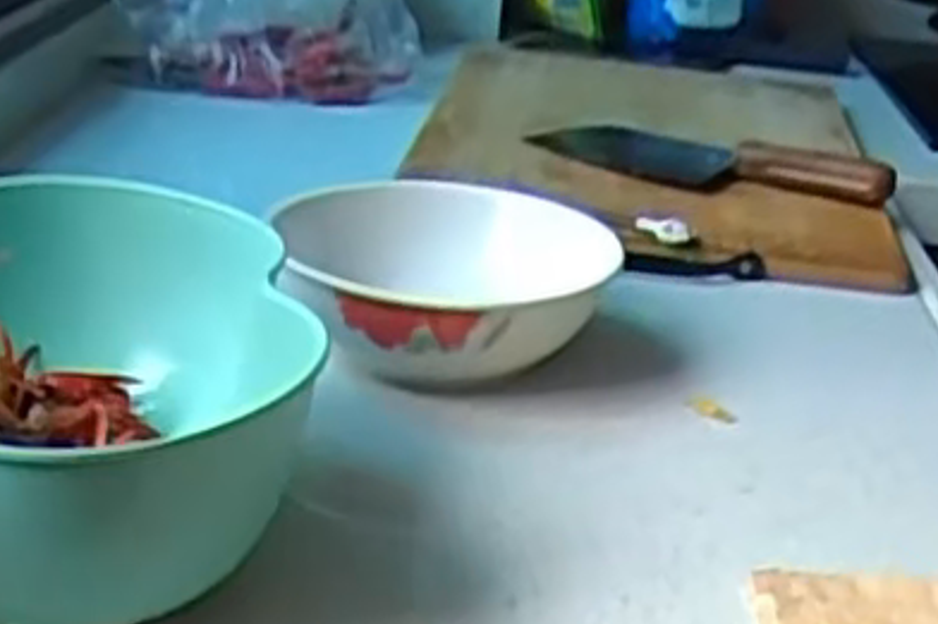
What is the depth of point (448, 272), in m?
0.668
